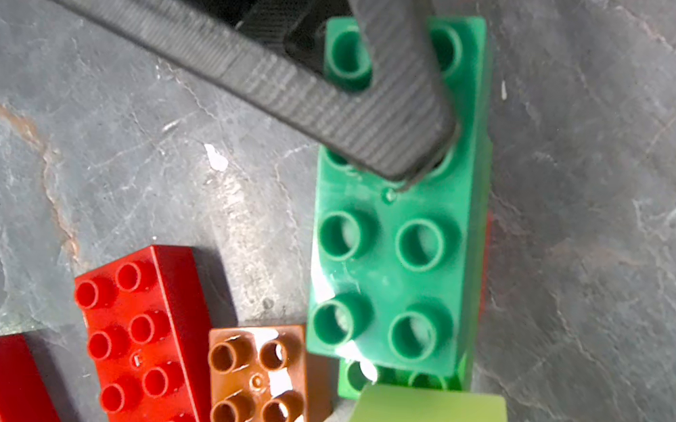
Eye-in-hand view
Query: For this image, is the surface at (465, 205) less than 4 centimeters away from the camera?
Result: no
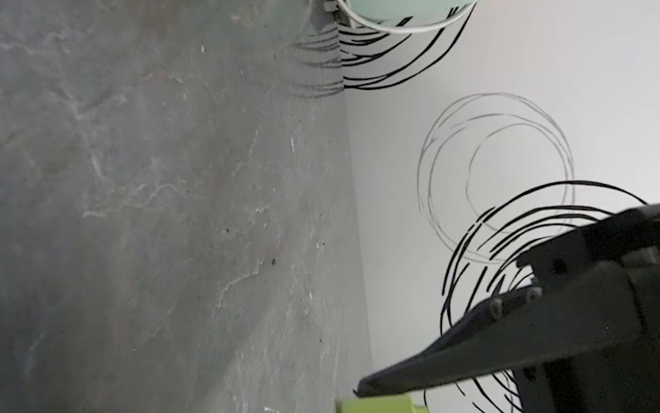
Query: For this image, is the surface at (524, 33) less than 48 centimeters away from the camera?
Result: no
